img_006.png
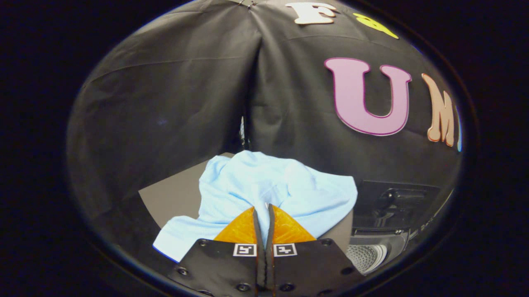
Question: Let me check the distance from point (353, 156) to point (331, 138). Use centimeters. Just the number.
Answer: 11.5

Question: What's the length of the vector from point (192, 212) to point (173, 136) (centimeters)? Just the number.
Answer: 22.3

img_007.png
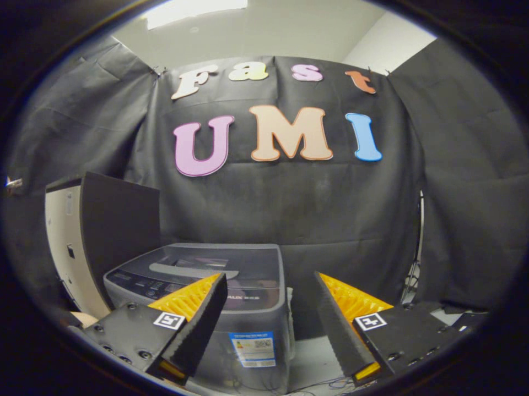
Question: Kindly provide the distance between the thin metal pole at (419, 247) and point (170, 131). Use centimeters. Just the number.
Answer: 148.1

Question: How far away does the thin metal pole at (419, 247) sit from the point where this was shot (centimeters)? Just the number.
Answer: 66.3

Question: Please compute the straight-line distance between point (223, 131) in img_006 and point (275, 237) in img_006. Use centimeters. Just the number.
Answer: 37.1

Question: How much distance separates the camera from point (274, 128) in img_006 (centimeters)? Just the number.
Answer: 53.4

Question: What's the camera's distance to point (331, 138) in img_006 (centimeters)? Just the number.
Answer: 46.1

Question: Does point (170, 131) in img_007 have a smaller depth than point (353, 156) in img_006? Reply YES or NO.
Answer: NO

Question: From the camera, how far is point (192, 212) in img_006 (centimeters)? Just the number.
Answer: 17.7

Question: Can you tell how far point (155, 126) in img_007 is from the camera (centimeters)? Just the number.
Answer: 77.8

